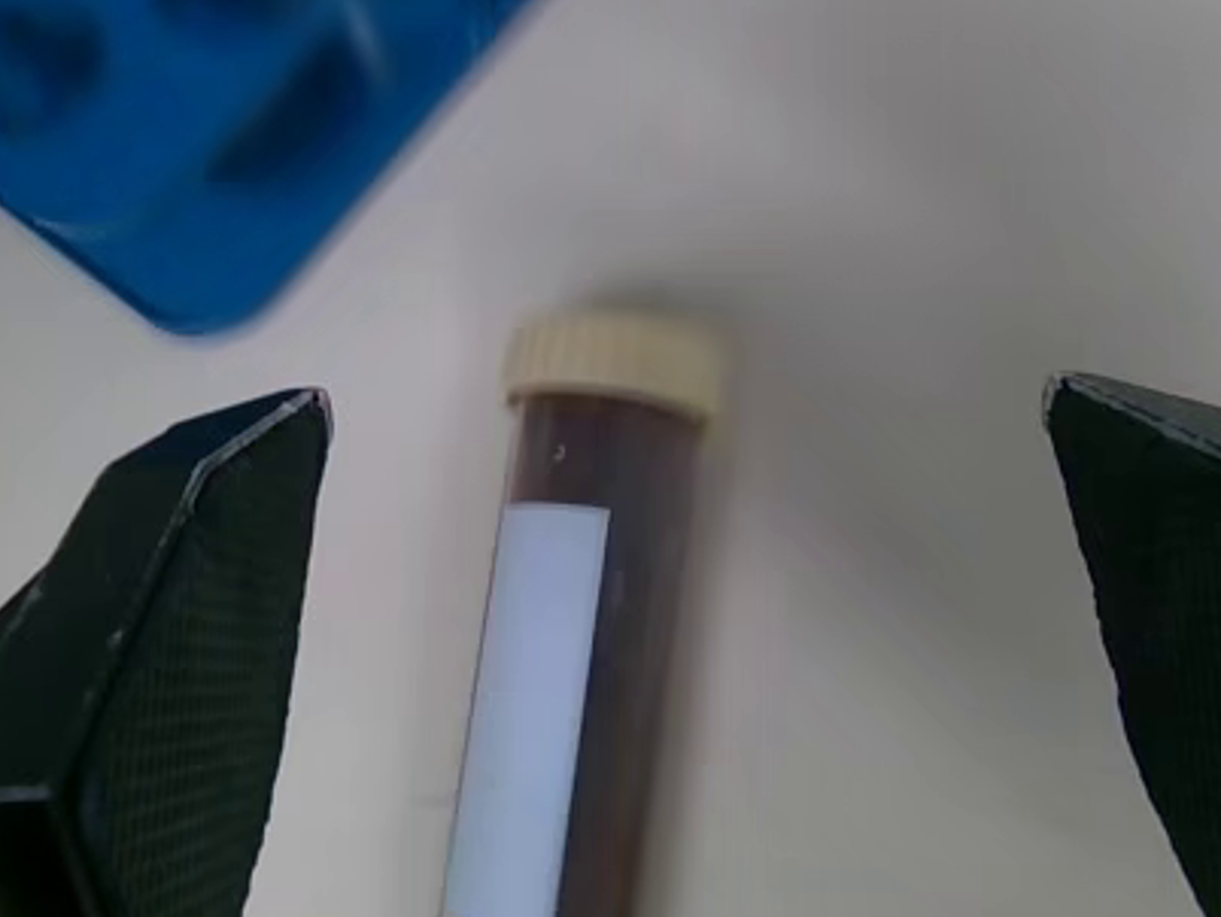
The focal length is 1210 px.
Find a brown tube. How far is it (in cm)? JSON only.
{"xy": [548, 742], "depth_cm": 16.5}
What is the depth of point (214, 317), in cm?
21.9
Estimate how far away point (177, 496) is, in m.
0.07
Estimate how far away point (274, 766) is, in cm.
8.7
